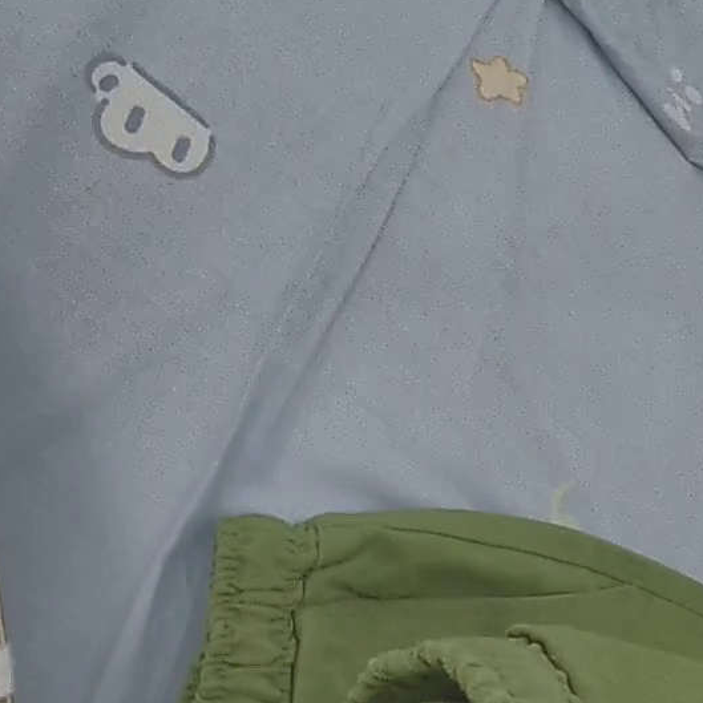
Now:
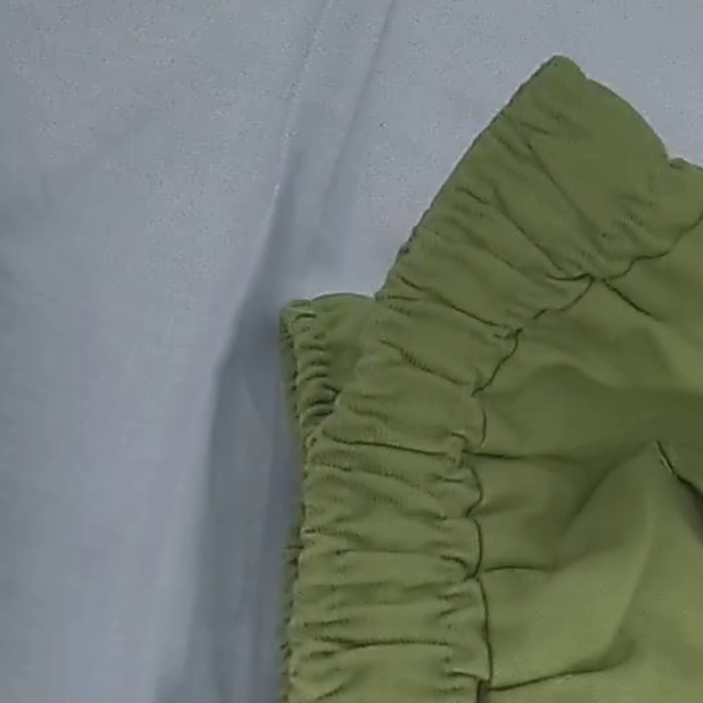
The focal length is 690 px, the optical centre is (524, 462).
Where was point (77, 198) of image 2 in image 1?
[99, 416]
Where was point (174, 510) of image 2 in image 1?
[122, 640]
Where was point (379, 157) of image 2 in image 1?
[321, 397]
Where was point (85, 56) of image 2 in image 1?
[123, 299]
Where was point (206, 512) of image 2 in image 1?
[141, 644]
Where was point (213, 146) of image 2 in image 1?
[199, 384]
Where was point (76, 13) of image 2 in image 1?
[122, 259]
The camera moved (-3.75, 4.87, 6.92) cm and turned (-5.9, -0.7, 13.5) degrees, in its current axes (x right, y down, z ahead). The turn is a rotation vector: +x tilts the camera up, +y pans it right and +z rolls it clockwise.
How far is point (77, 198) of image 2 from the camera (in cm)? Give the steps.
In image 1: (99, 416)
Lens distortion: too large to triangulate
Depth by eye ≈ 11.6 cm
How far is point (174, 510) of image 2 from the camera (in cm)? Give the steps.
In image 1: (122, 640)
Lens distortion: too large to triangulate
Depth by eye ≈ 11.4 cm
